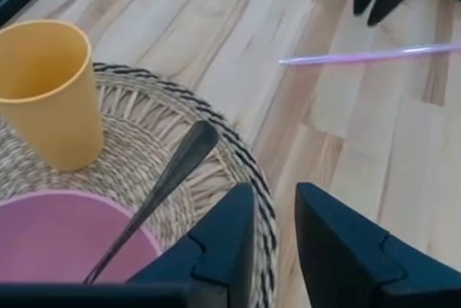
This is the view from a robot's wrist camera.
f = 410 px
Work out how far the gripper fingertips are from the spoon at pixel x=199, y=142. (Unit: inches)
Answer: 6 inches
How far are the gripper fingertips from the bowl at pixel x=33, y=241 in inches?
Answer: 9 inches
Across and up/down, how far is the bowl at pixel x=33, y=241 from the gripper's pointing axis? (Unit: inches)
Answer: 6 inches left, 4 inches down
